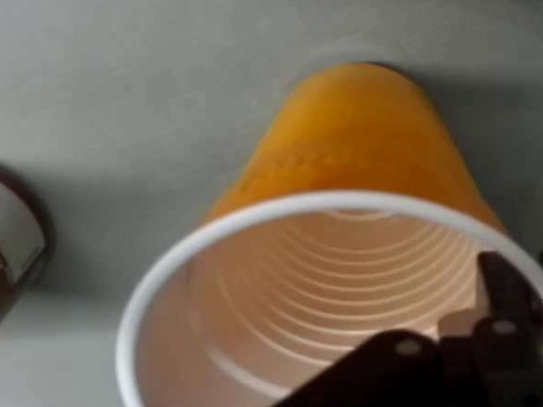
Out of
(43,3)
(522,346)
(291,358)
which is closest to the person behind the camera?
(522,346)

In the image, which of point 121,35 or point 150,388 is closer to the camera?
point 150,388

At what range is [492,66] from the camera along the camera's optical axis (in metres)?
0.217

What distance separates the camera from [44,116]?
0.253 m

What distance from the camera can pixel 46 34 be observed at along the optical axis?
238mm

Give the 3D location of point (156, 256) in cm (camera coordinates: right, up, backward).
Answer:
(-4.3, -2.1, -27.6)

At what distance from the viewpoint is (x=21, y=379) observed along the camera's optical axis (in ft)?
1.045

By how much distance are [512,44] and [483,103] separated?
0.073ft

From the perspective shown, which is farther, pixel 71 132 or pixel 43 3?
pixel 71 132

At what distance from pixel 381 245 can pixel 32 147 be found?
5.04 inches

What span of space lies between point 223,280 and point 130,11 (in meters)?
0.097

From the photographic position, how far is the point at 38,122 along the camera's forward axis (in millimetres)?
254

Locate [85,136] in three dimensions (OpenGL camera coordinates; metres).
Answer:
(-0.063, 0.023, -0.254)

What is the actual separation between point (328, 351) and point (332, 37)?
101mm

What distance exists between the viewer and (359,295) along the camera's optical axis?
20.7 centimetres

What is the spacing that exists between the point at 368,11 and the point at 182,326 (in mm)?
114

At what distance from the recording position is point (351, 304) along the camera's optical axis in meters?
0.204

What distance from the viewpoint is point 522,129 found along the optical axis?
0.226 meters

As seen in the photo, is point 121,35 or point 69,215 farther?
point 69,215

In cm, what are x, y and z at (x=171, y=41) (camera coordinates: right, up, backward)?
(-3.1, 5.2, -23.2)

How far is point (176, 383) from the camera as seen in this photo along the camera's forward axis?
0.165m

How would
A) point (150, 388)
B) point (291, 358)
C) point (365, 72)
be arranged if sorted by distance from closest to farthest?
point (150, 388) < point (291, 358) < point (365, 72)

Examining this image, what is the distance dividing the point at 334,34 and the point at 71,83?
9.0 cm
